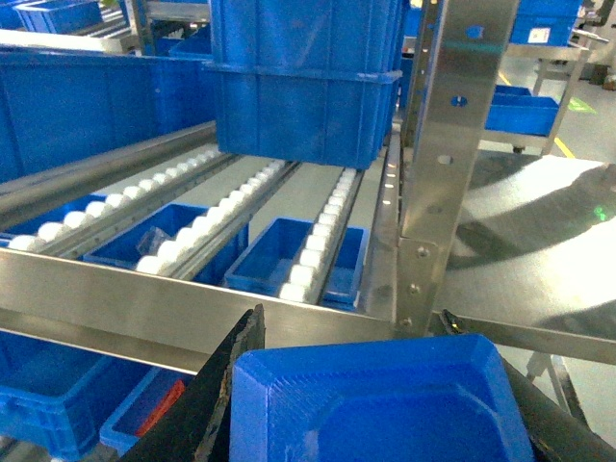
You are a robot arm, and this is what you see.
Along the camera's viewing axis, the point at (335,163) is 29.2 inches out.
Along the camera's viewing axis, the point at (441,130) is 13.0 inches out.
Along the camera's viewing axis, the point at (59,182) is 21.1 inches out.
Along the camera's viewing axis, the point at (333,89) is 26.8 inches out.
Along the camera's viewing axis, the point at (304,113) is 28.0 inches out.
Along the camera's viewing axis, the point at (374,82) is 25.8 inches out.
